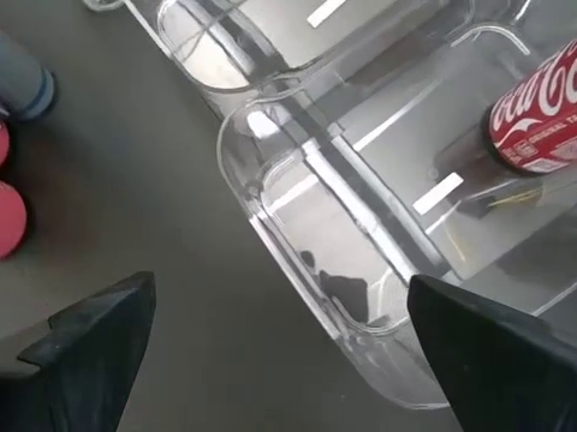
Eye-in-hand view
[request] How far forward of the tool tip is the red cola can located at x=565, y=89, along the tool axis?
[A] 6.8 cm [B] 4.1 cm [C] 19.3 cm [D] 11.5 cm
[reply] D
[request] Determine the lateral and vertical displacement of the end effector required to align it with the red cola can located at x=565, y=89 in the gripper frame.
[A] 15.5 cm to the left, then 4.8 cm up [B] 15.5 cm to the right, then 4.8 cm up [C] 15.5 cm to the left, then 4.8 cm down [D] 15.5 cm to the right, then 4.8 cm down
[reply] B
